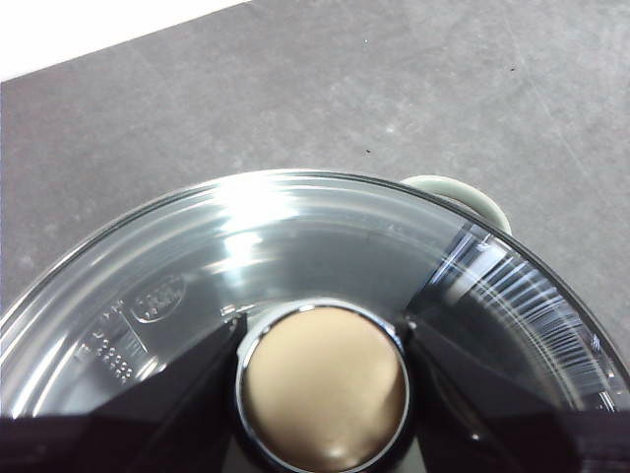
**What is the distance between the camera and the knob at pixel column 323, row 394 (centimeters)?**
9.4 cm

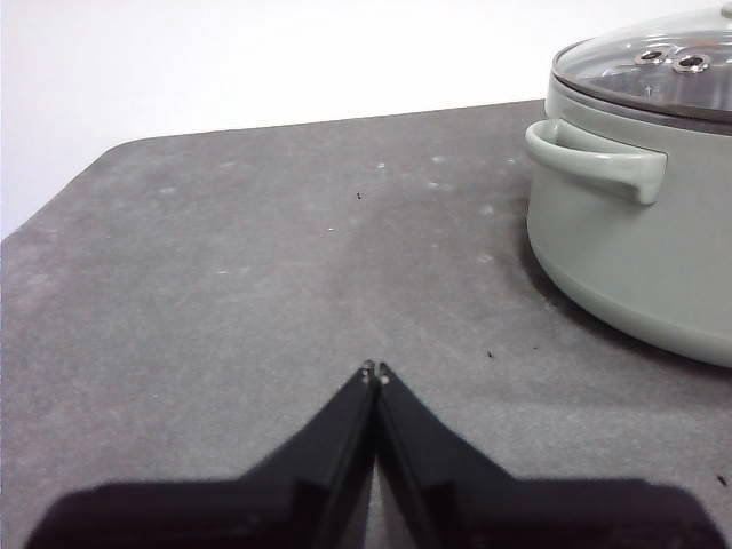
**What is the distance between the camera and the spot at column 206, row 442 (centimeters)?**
26.7 cm

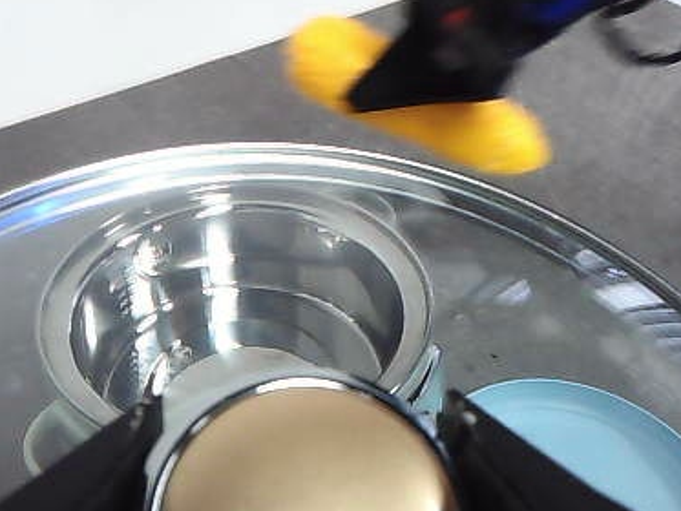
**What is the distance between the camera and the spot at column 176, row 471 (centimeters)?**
10.1 cm

